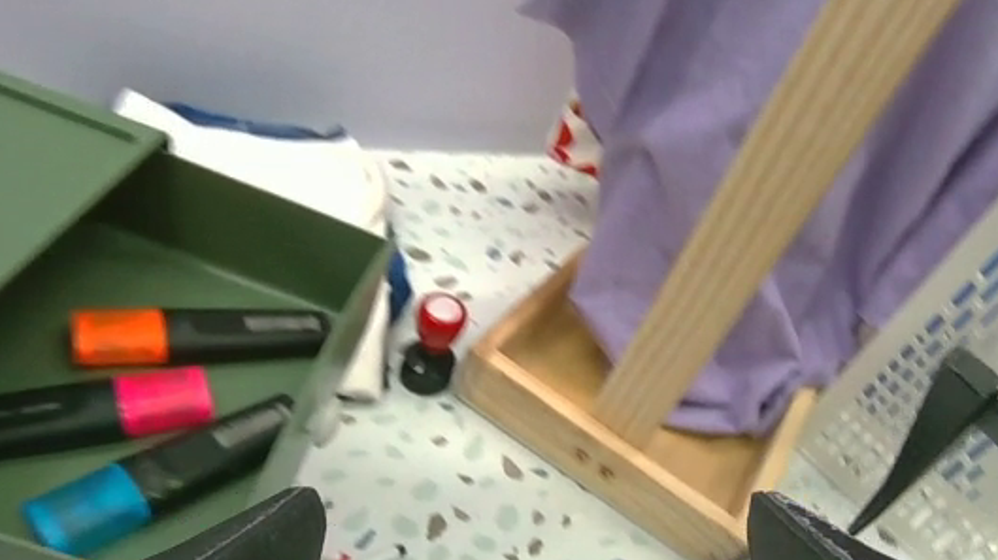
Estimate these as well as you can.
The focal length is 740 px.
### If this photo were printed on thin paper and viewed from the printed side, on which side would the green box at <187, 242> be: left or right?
left

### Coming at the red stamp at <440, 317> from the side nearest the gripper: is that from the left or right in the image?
right

